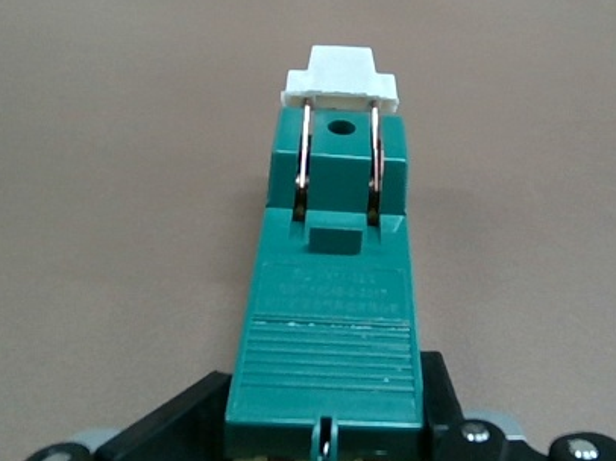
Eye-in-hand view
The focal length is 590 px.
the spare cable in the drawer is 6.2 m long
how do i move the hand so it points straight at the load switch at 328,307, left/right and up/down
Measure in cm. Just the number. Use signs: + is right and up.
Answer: +0.2, +2.8
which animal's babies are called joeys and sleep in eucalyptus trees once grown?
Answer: that's the koala.
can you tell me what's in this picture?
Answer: a green plastic electrical switch with a white end piece and two metal blades sits in front of a plain brownish surface, with black gripper parts at the bottom.
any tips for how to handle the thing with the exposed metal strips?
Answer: hold it by the plastic body and keep clear of the bare metal, making sure it isn't connected to any power first.
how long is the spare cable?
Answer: 6.2 m
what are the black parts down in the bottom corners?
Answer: they look like the arms of the gripper, with shiny screws in them.
